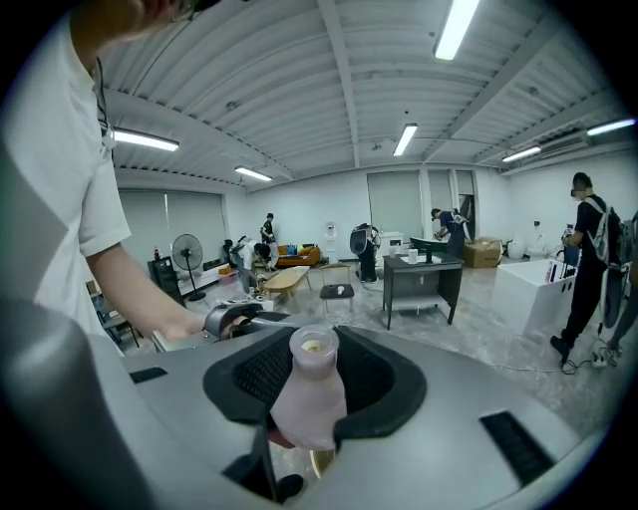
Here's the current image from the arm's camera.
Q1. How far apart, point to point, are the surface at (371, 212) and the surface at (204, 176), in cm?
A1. 484.9 centimetres

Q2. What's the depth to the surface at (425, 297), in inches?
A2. 64.5 inches

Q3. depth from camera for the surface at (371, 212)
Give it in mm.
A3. 4265 millimetres

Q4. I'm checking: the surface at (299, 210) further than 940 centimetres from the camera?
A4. no

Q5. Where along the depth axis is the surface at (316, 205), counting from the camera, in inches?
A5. 180.3 inches

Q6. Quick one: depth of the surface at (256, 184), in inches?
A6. 191.8 inches

